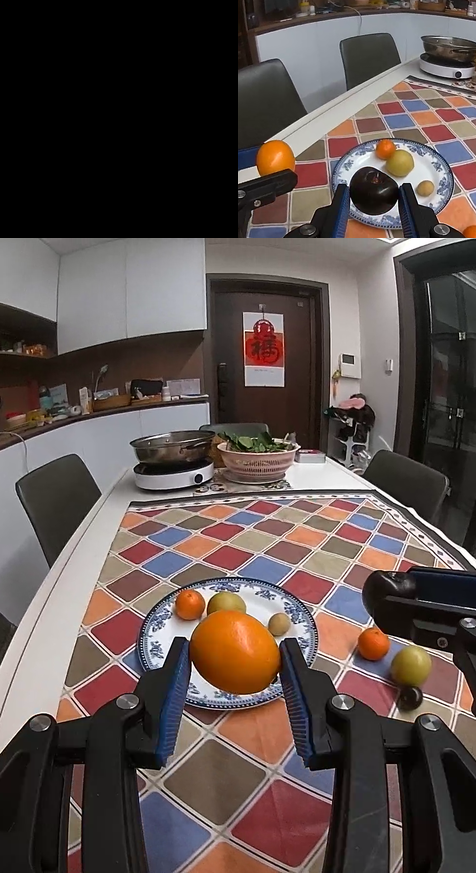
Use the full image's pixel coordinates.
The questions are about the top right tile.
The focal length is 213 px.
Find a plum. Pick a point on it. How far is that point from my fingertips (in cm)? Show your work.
Where the fingertips would meet: pixel (375, 191), depth: about 12.9 cm
Plum: pixel (374, 190), depth: about 11.0 cm
Forward = object depth - fingertip depth = 11.0 - 12.9 = -1.9 cm
Right of the fingertips: about -0.1 cm
Down from the fingertips: about -0.6 cm
Distance = sqrt(forward^2 + right^2 + down^2) = sqrt((-1.9)^2 + (-0.1)^2 + (-0.6)^2) = 2.0 cm
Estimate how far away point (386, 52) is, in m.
1.061
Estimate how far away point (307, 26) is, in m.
1.013
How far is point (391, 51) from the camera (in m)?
1.081
